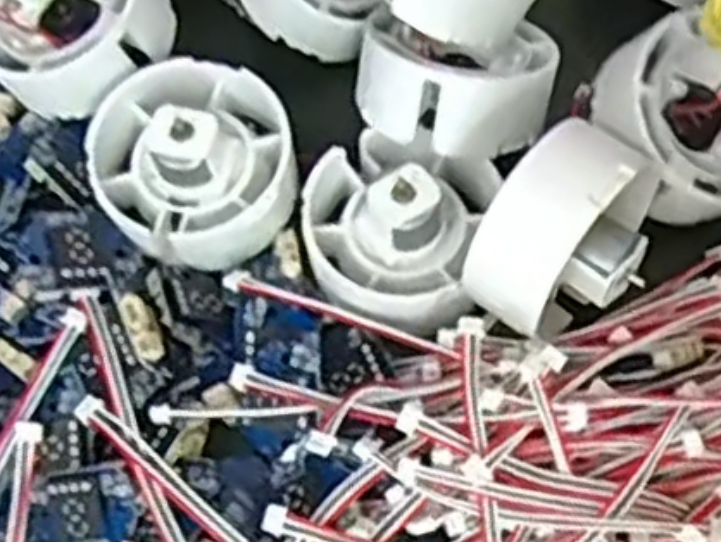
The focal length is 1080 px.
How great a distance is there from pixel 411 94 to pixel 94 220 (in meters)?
0.09

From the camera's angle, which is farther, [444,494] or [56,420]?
[56,420]

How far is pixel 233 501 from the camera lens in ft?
0.89

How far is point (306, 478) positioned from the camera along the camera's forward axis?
10.36 inches

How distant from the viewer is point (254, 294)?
28.6cm

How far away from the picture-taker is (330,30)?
12.39 inches

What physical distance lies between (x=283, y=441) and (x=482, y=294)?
6.2 centimetres

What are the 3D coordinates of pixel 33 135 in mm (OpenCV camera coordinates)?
(-93, -39, 319)

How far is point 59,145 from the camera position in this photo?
0.32 meters

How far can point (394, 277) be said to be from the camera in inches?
11.27

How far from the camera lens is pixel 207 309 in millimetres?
287

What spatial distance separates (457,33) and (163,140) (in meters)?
0.08

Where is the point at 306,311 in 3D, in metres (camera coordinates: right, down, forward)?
(-0.014, 0.011, 0.285)

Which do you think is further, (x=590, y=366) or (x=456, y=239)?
(x=456, y=239)

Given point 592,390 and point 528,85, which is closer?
point 592,390

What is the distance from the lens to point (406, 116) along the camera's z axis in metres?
0.29

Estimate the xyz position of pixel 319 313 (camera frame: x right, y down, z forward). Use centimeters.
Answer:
(-1.1, 1.1, 28.5)

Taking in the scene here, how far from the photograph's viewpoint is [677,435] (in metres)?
0.25

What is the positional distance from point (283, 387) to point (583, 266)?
0.262 ft

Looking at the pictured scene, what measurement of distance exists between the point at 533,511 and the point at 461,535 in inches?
0.72

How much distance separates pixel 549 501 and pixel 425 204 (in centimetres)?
8.2
